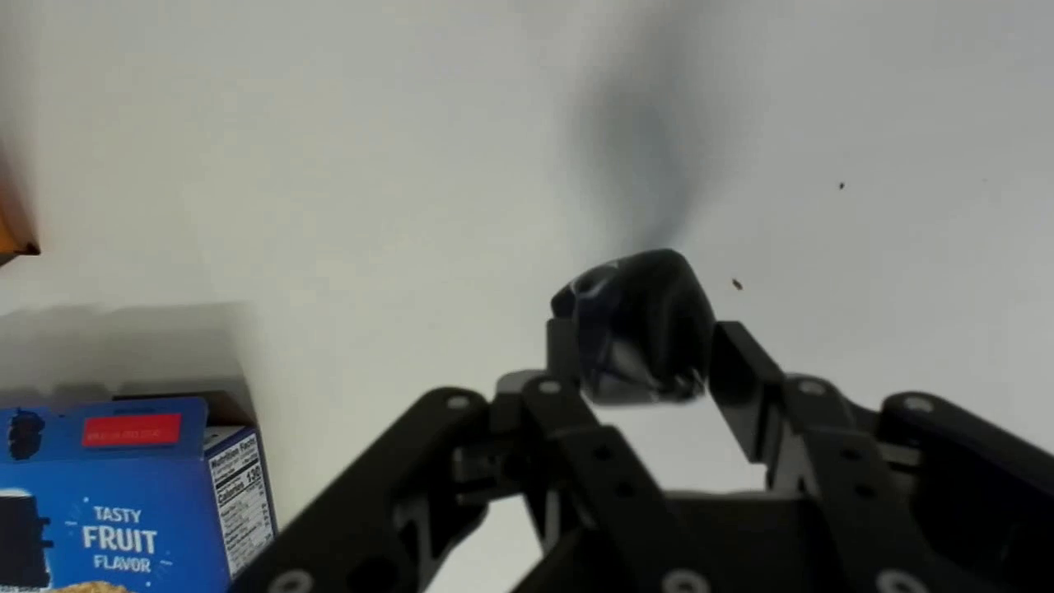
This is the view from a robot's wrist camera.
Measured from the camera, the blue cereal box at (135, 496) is 0.280 meters away.
